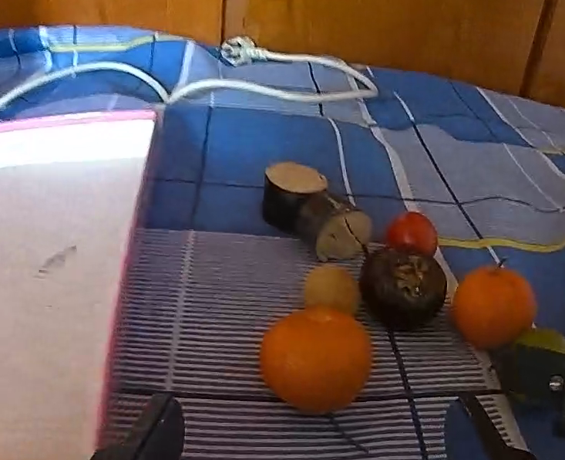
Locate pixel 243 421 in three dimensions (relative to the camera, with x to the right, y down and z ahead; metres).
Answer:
(-0.014, 0.067, 0.157)

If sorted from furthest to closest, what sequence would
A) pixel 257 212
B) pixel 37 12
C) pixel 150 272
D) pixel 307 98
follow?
1. pixel 37 12
2. pixel 307 98
3. pixel 257 212
4. pixel 150 272

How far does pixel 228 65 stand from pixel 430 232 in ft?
1.024

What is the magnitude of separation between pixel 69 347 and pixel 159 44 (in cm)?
37.9

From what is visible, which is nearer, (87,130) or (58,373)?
(58,373)

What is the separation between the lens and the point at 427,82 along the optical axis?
48.5 cm

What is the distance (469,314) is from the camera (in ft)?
0.617

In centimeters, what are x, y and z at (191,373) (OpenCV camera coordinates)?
(-3.5, 5.3, 17.0)

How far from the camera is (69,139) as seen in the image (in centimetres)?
28.0

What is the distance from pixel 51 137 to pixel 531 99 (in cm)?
57.0

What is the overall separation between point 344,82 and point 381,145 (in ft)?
0.375

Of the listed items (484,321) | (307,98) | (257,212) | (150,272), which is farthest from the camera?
(307,98)

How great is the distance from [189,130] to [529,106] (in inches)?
16.06

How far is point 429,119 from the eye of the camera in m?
0.405

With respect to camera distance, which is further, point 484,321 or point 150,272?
point 150,272

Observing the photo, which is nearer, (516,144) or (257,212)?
(257,212)

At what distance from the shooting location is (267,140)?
33.0cm

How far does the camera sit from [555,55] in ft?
1.708

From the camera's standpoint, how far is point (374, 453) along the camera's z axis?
0.486 feet

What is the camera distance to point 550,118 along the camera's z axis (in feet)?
1.578

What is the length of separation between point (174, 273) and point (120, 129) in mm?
116

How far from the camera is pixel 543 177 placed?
1.165ft

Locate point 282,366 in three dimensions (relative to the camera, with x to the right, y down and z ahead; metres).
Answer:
(0.000, 0.044, 0.150)
